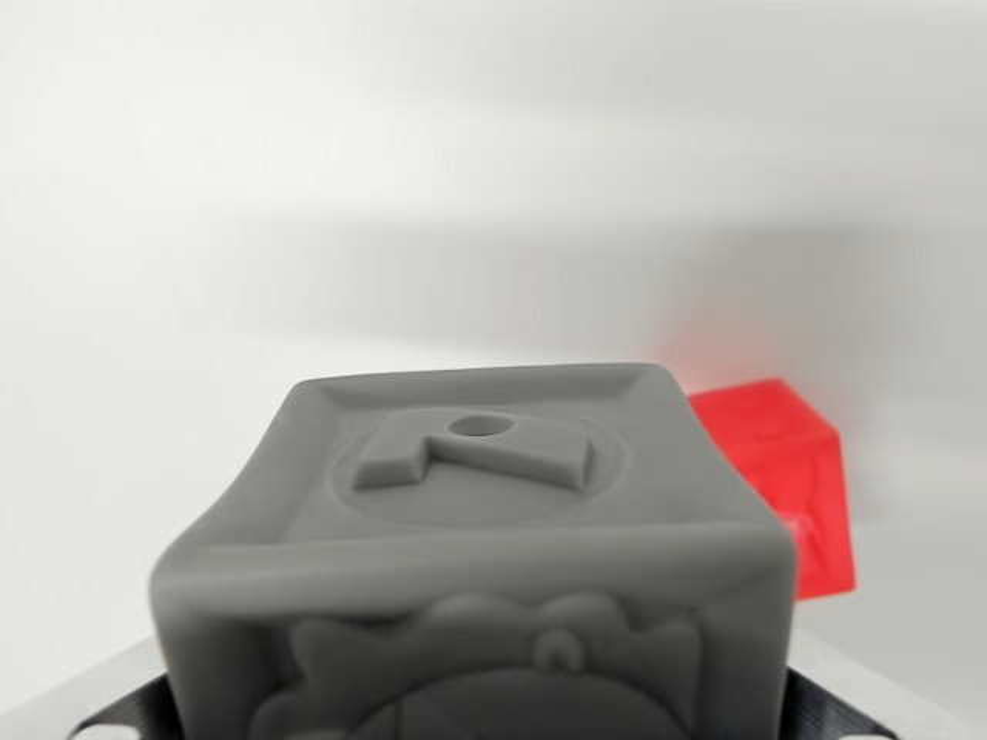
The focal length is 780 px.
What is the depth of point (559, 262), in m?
0.266
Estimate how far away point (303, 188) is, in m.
0.260
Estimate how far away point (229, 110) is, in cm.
25.4
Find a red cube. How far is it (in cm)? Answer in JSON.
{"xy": [768, 432], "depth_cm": 24.0}
